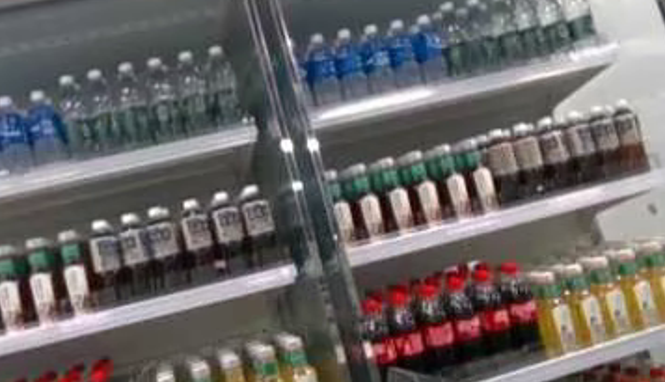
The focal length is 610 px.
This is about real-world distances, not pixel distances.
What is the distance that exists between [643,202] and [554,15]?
54.3 centimetres

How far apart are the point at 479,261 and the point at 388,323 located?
1.207ft

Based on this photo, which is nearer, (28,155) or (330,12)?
(28,155)

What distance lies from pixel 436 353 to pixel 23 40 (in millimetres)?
1185

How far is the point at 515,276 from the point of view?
4.879ft

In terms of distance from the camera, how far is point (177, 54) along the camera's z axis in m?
1.548

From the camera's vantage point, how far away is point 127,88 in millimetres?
1384

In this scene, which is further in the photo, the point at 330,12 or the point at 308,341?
the point at 330,12

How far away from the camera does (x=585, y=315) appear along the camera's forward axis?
58.59 inches

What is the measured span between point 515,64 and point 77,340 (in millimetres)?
1307

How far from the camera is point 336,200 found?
1440 millimetres

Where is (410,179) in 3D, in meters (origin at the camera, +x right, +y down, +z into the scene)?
(0.178, -0.024, 1.498)

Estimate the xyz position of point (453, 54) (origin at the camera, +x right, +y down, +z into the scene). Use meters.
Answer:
(0.295, -0.339, 1.626)

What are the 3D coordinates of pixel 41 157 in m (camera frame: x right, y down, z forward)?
(-0.661, -0.079, 1.319)

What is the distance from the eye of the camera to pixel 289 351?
4.318ft

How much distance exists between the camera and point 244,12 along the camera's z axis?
1.334m

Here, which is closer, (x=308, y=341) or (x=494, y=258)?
(x=308, y=341)

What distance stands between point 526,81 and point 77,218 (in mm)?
1176

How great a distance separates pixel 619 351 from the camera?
145.4 cm

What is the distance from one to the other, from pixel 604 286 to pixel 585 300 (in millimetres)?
64

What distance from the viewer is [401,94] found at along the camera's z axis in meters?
1.540
